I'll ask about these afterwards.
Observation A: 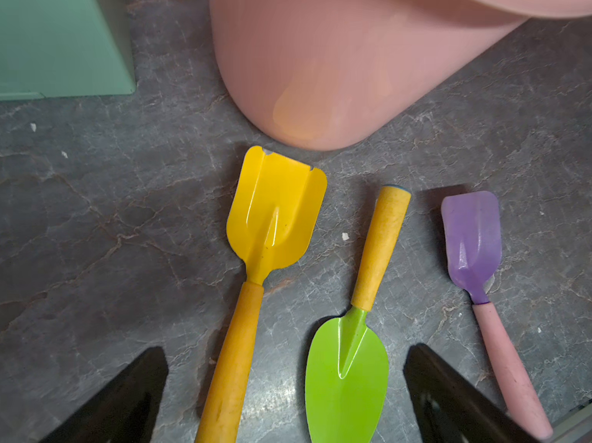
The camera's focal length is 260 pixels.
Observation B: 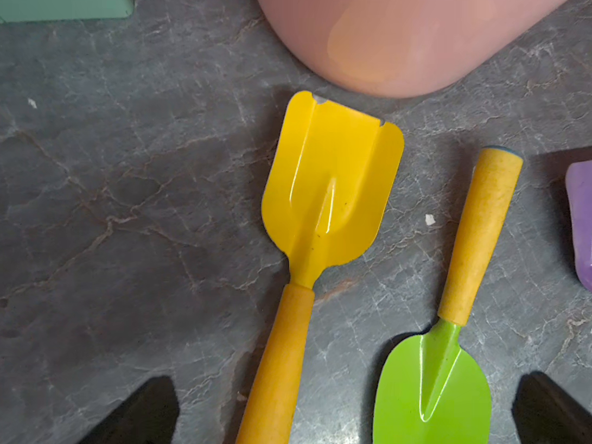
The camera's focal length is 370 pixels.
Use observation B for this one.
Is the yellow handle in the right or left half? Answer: Right
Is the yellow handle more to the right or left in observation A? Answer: Right
